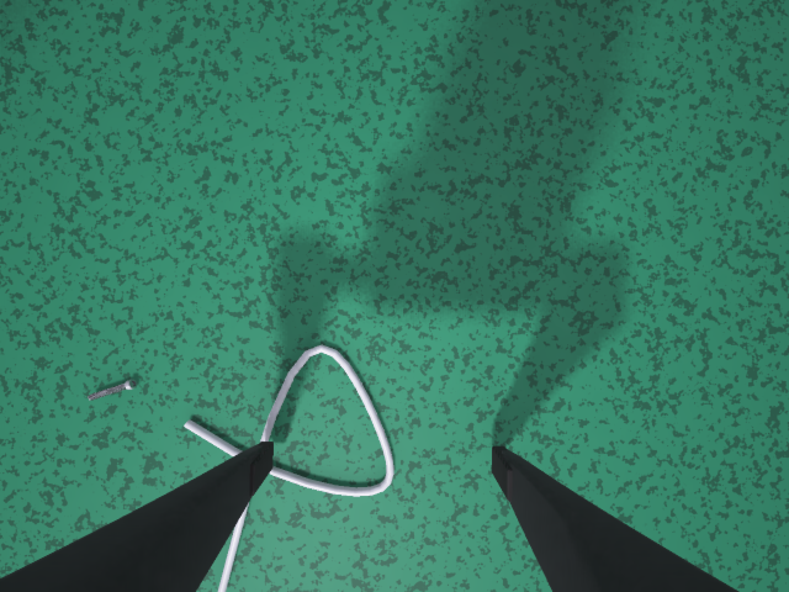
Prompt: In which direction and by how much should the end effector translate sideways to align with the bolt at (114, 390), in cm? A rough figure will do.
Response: left by 12 centimetres

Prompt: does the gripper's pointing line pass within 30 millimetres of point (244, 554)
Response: no

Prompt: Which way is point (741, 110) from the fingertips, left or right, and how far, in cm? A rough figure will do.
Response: right by 17 centimetres

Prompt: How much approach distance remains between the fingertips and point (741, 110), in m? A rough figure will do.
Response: around 0.01 metres

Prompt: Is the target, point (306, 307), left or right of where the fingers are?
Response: left

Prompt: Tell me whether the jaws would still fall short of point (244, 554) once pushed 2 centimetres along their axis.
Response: no

